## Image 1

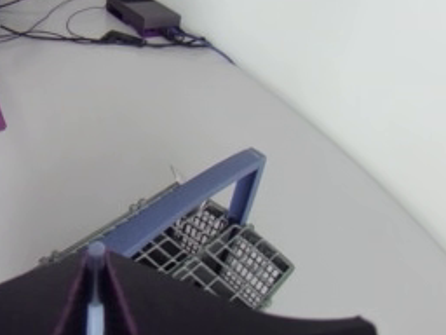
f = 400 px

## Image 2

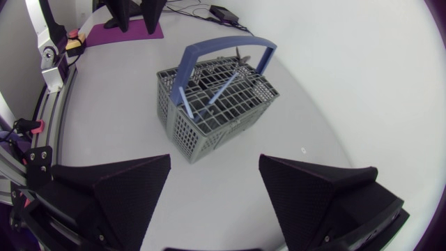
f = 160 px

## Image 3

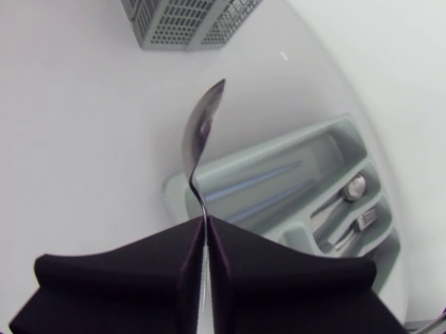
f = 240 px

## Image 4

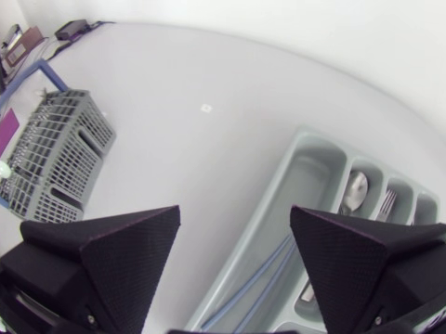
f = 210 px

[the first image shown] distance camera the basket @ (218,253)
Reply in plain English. About 13.5 inches from the camera.
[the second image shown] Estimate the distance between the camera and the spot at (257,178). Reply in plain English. Roughly 12.8 inches from the viewpoint.
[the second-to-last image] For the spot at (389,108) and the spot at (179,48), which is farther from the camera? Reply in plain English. The spot at (389,108) is further.
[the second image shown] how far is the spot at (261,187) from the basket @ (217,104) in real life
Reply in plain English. Close to 8.1 inches.
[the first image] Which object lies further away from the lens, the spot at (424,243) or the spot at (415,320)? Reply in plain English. Probably the spot at (424,243).
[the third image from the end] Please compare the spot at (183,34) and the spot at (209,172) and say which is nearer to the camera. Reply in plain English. The spot at (209,172) is the nearer one.
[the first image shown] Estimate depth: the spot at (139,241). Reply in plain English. Around 8.4 inches.
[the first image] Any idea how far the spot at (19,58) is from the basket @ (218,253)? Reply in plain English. 27.5 inches
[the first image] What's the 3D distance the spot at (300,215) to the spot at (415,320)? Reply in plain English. roughly 9.5 inches
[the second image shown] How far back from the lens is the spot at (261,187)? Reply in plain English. I'd say 12.4 inches.
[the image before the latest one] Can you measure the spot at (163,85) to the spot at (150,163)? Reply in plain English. It's about 4.0 inches.
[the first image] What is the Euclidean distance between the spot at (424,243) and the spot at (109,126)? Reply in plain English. Approximately 22.9 inches.
